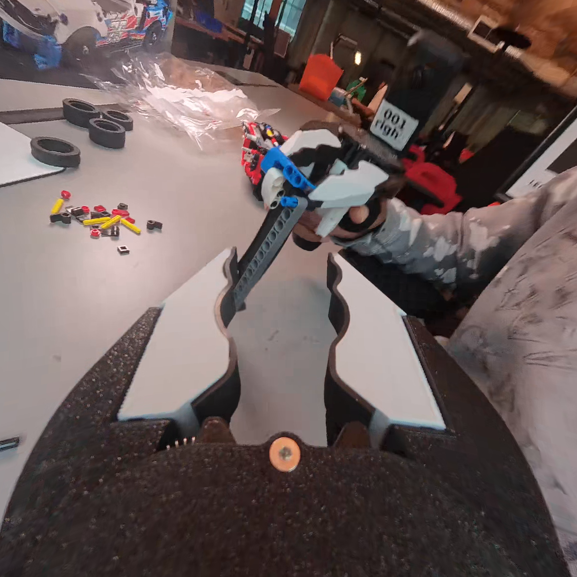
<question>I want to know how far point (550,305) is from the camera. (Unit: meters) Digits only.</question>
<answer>0.235</answer>
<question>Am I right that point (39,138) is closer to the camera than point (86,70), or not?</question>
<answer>yes</answer>
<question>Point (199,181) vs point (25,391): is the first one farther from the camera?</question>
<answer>yes</answer>
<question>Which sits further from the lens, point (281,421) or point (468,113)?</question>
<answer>point (468,113)</answer>
